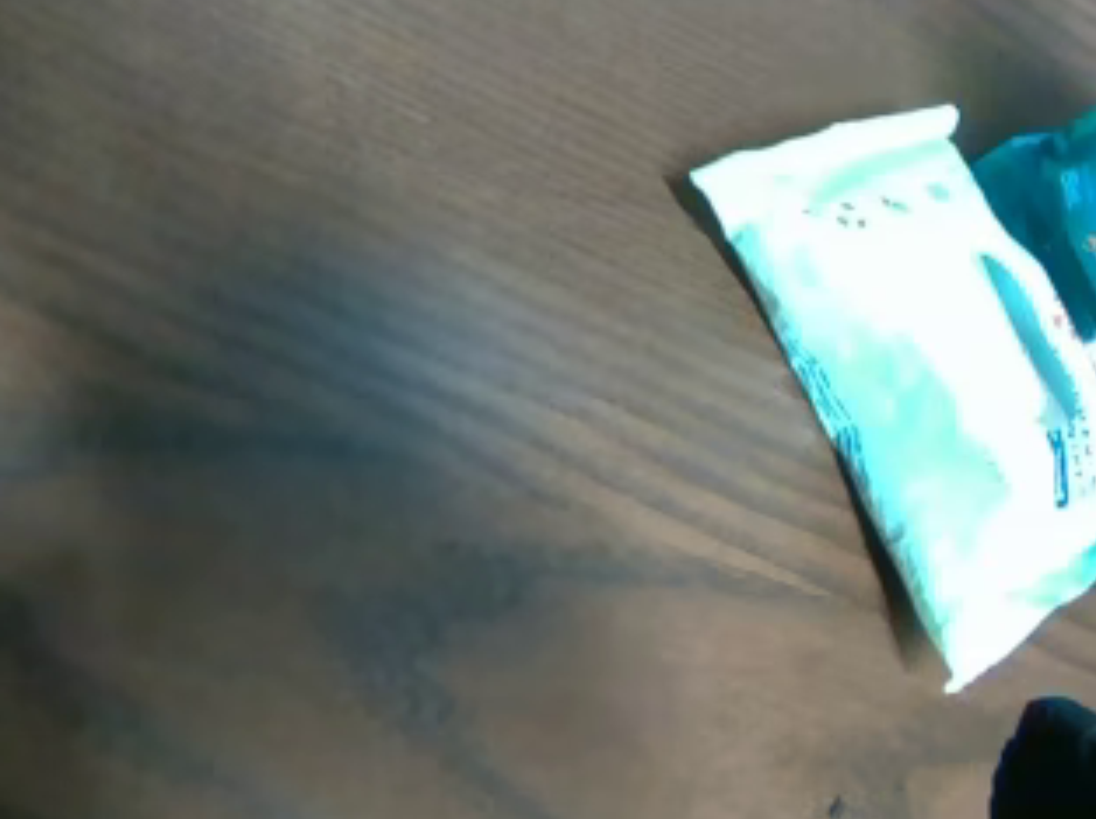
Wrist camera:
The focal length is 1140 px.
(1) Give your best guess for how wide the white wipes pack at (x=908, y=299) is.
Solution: Approx. 5.7 centimetres
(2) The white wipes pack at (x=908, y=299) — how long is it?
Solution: Approx. 11.5 centimetres
